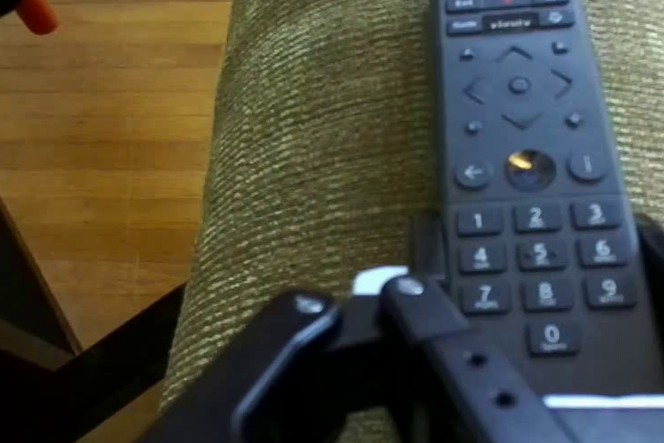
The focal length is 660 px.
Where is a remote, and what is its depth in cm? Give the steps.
Location: (521, 57)
Opposite edges: (441, 177), (613, 138)
Size in the image = √((613 - 441)² + (177 - 138)²) = 176 px
Real size ≈ 4.5 cm
Distance = focal length × real size / size in the image = 660 × 4.5 / 176 = 16.9 cm
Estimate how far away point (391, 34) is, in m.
0.236
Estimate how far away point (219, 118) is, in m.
0.284
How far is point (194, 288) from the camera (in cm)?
23.9
